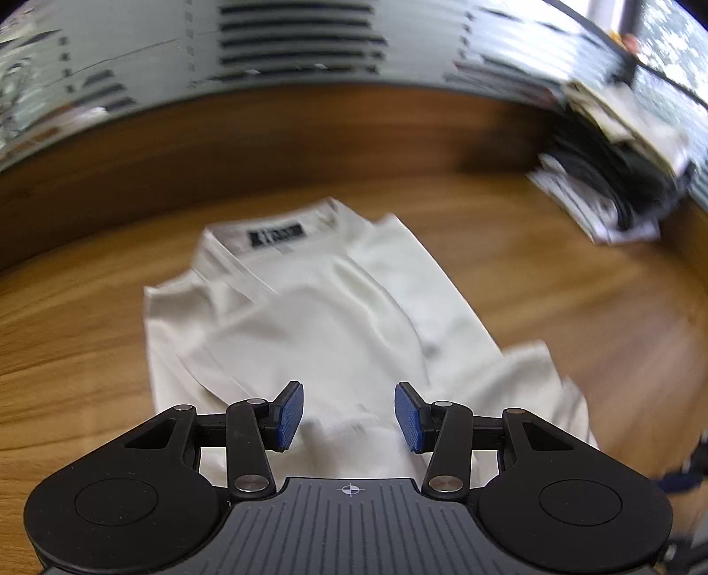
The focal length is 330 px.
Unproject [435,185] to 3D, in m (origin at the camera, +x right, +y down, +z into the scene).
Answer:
(0.103, -0.149, 0.372)

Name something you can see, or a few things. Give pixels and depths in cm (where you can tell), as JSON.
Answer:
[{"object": "shirt", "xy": [319, 319], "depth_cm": 21.0}, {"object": "sleeve cuff", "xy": [349, 431]}]

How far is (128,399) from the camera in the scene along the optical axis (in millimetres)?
176

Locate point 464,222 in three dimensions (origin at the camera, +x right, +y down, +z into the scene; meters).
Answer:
(0.121, -0.091, 0.328)

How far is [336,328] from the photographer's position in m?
0.214

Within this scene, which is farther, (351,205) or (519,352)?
(351,205)

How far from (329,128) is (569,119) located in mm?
345

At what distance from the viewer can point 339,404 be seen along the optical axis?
186 millimetres

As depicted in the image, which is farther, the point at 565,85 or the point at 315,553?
the point at 565,85

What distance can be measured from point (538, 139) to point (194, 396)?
53.3 cm

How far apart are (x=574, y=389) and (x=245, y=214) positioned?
1.084ft

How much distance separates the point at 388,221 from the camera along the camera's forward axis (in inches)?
11.83

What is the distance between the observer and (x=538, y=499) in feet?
0.157

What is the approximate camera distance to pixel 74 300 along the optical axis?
218mm

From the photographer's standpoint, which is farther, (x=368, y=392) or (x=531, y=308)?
(x=531, y=308)

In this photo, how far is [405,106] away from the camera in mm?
308

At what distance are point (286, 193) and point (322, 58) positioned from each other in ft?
0.487

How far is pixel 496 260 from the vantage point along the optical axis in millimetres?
293
